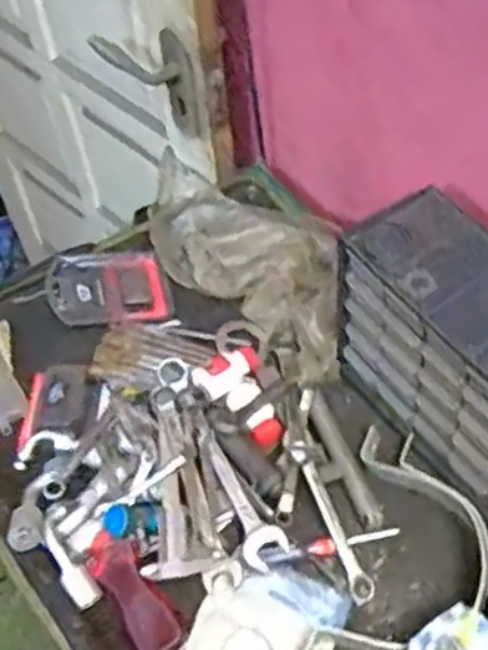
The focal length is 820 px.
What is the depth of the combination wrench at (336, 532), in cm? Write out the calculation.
Opposite edges: (298, 440), (367, 603)
Physical size across the line of sight ≈ 17.3 cm
Apparent size = √((367 - 298)² + (603 - 440)²) = 177 px
Distance from the camera = focal length × physical size / apparent size = 820 × 17.3 / 177 = 80.1 cm
